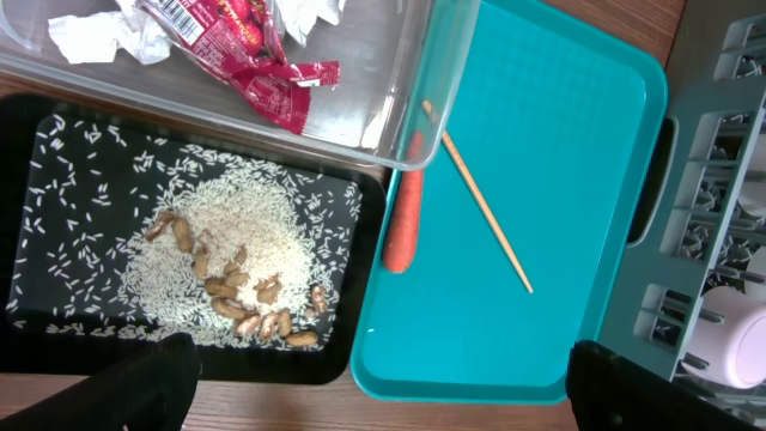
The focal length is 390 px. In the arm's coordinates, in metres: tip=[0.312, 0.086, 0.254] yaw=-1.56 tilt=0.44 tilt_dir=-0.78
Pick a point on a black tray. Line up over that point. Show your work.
Black tray: at (48, 351)
Going straight down, the gripper lands at: (287, 212)
Error right in the image: about -0.181 m
Error up in the image: about -0.100 m
Image right, in the arm's axes = (cos(yaw), sin(yaw)) = (cos(-1.56), sin(-1.56)) = (0.011, -1.000)
Image up, in the arm's axes = (-sin(yaw), cos(yaw)) = (1.000, 0.011)
Move = error right * image right + error up * image up = -0.181 * (0.011, -1.000) + (-0.100) * (1.000, 0.011) = (-0.102, 0.180) m
Goal = tip + move = (0.312, 0.086) + (-0.102, 0.180) = (0.210, 0.266) m
Length of the move = sqrt((-0.102)^2 + 0.180^2) = 0.207 m
Lined up before the move (within 0.02 m)? 0.207 >= 0.02, so no
